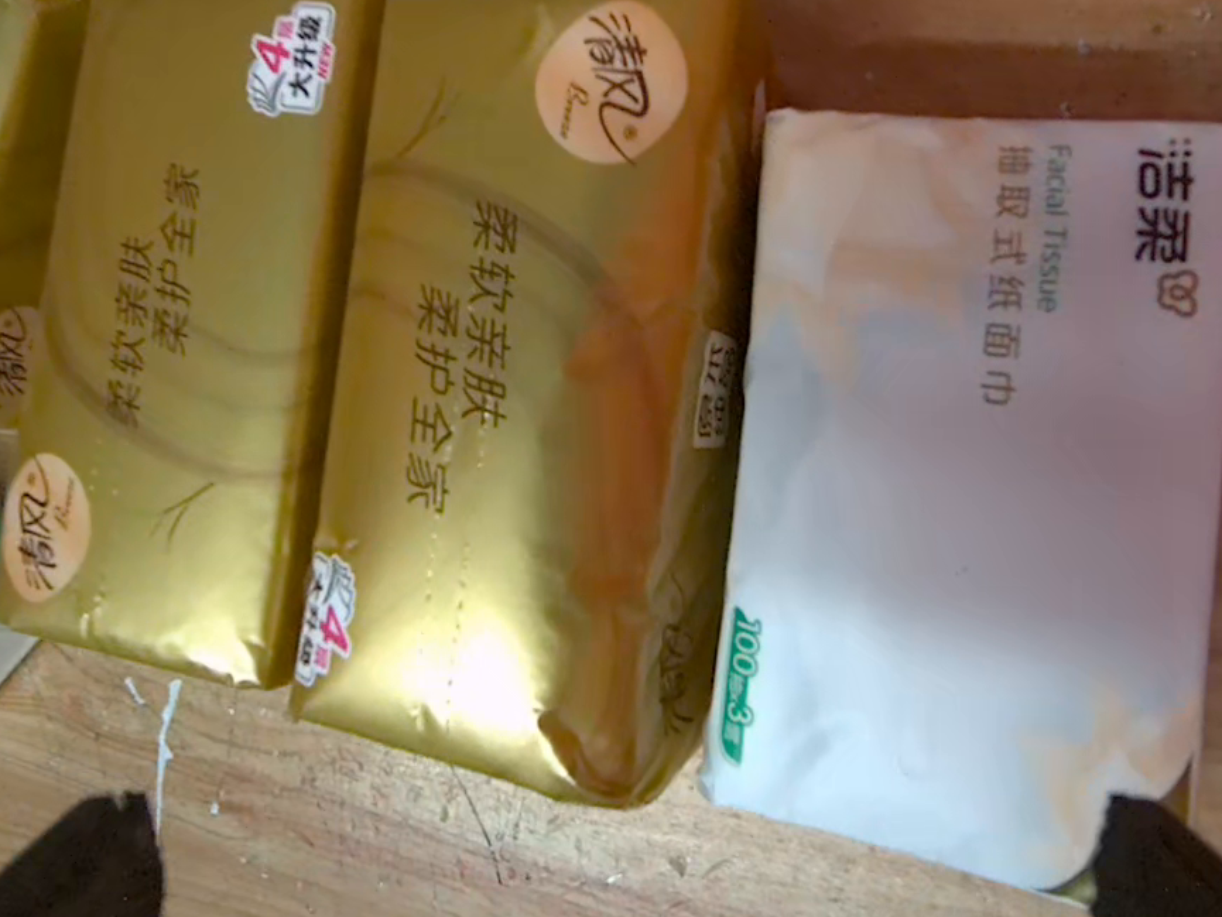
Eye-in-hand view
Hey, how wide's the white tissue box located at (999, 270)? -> In reality, the white tissue box located at (999, 270) is 8.5 cm wide.
